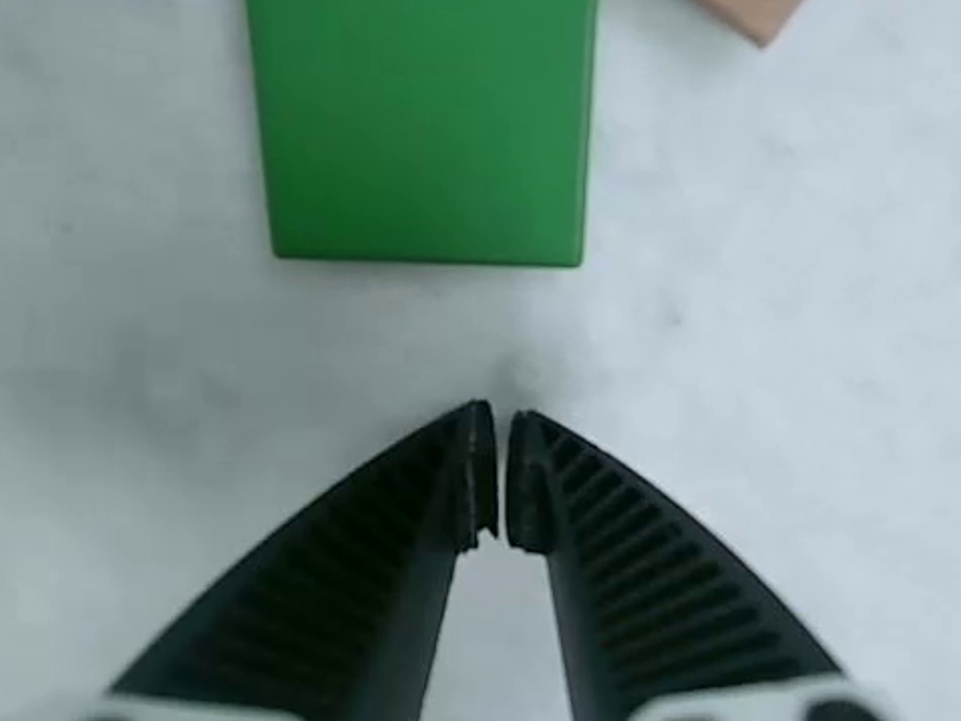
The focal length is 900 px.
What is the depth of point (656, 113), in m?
0.10
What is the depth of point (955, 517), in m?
0.12
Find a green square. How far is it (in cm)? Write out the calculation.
Position in the image: (423, 51)
Endpoints: (257, 88), (589, 98)
Apparent size = √((589 - 257)² + (98 - 88)²) = 332 px
True size ≈ 3.6 cm
Distance from the camera = focal length × true size / apparent size = 900 × 3.6 / 332 = 9.8 cm
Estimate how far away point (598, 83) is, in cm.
10.3
